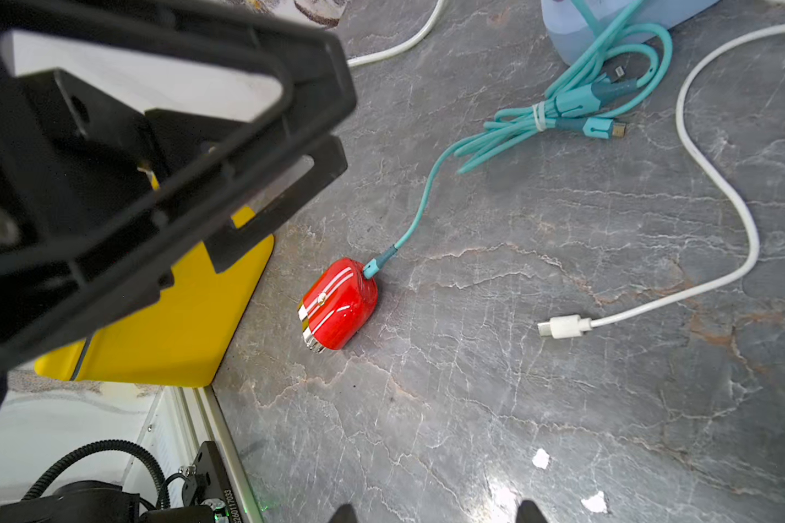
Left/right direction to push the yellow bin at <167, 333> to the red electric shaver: right.
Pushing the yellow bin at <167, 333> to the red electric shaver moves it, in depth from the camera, closer
